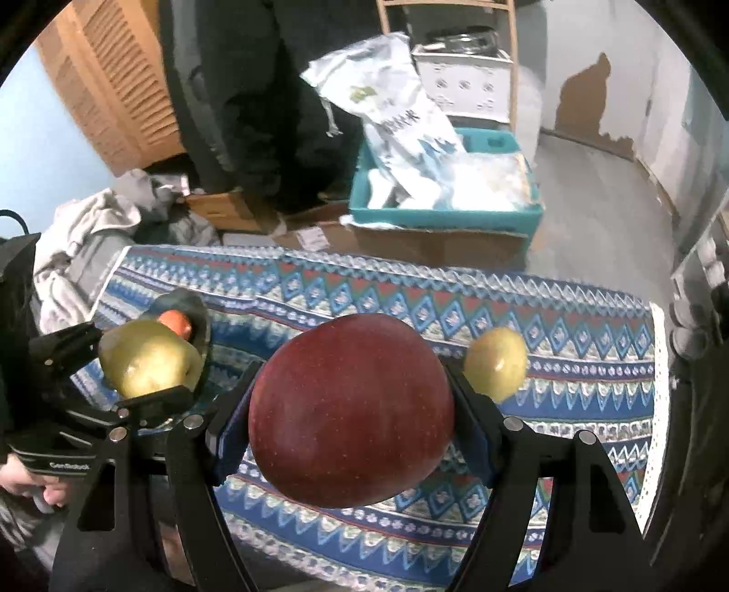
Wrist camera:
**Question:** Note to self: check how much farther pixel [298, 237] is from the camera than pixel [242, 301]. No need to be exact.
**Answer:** 362 mm

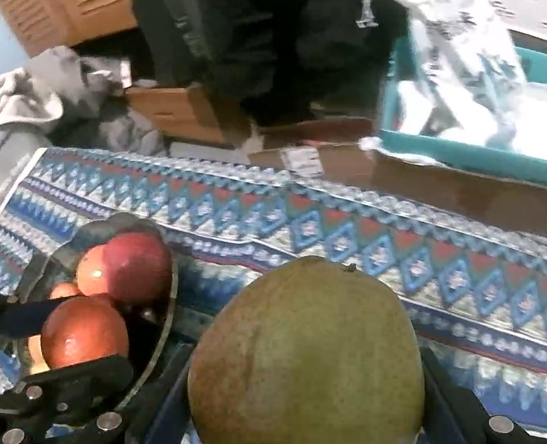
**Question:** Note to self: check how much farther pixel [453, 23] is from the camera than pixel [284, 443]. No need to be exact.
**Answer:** 314 mm

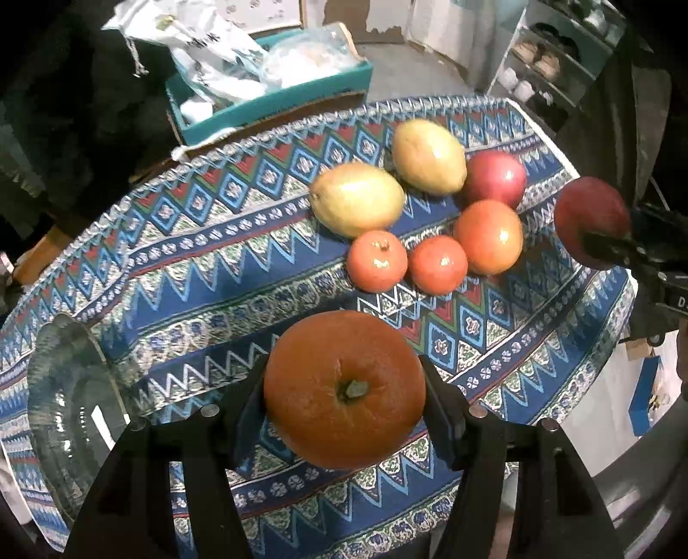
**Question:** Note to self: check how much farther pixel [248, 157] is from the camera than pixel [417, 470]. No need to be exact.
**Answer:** 68 mm

